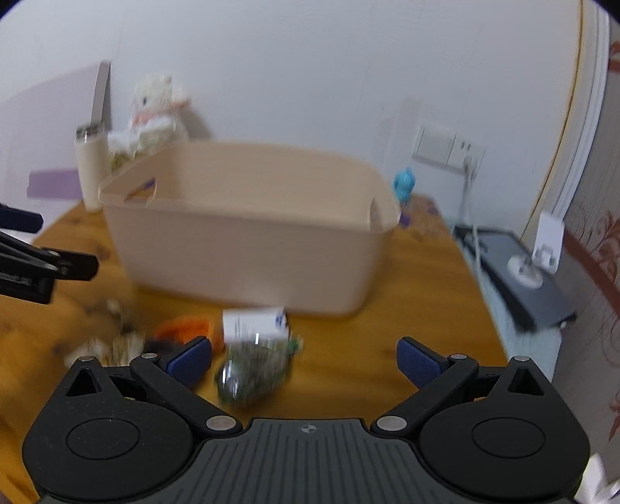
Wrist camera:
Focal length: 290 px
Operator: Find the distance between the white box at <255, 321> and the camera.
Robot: 263 millimetres
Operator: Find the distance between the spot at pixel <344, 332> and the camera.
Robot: 288 millimetres
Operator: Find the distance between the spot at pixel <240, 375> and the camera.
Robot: 203 millimetres
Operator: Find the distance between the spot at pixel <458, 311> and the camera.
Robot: 334 millimetres
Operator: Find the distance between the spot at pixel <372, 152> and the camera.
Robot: 592 millimetres
